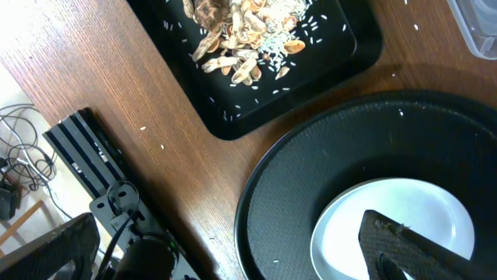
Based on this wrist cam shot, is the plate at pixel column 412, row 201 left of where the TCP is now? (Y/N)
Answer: N
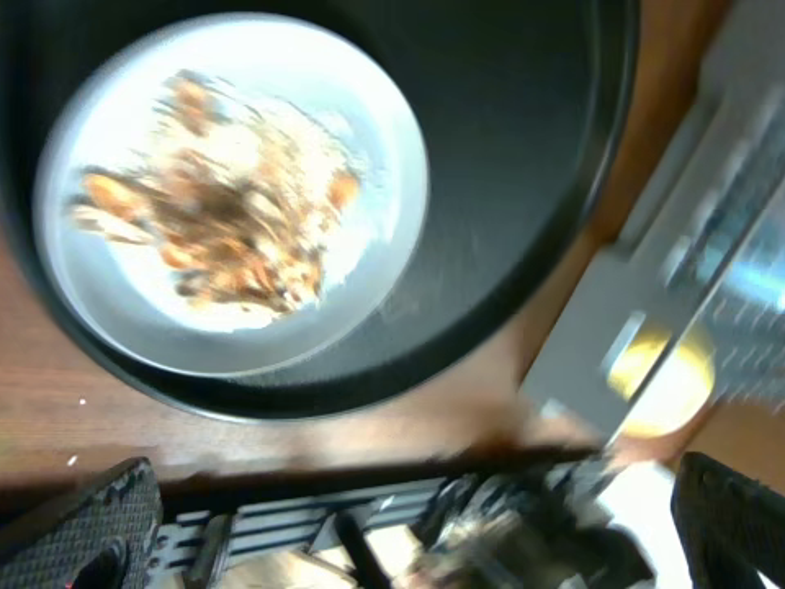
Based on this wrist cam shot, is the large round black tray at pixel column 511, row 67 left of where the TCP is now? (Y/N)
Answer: N
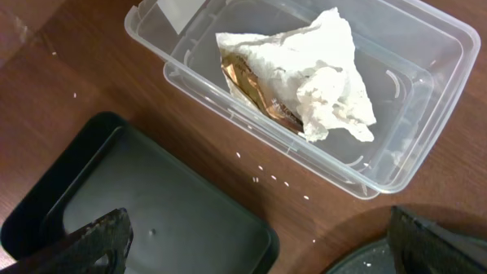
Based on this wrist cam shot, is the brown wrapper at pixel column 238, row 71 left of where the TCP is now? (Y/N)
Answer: Y
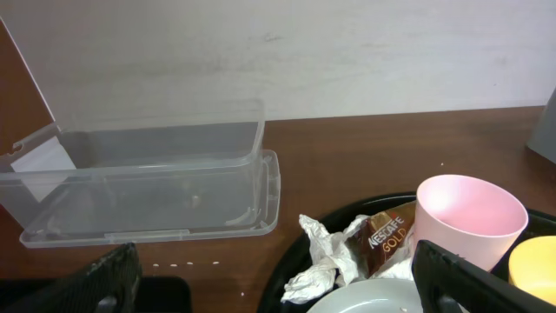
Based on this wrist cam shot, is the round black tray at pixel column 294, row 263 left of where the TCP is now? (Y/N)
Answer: N
